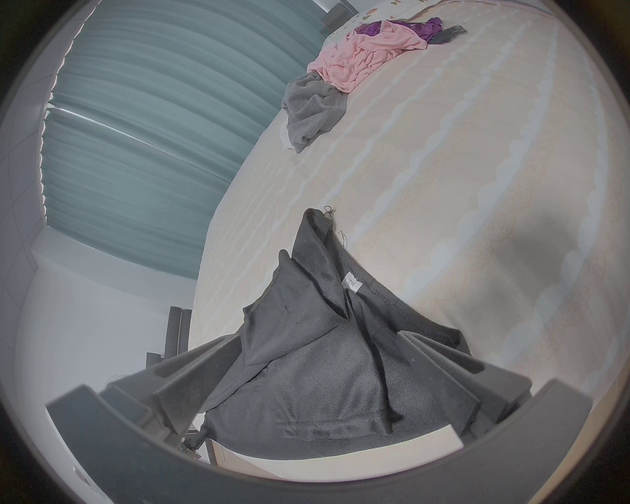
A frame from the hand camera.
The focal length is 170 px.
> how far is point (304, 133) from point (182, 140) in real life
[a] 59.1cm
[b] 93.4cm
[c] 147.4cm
[c] 147.4cm
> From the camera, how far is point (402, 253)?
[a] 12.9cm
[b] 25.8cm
[a] 12.9cm
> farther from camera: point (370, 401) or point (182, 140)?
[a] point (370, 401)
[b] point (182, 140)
[b] point (182, 140)
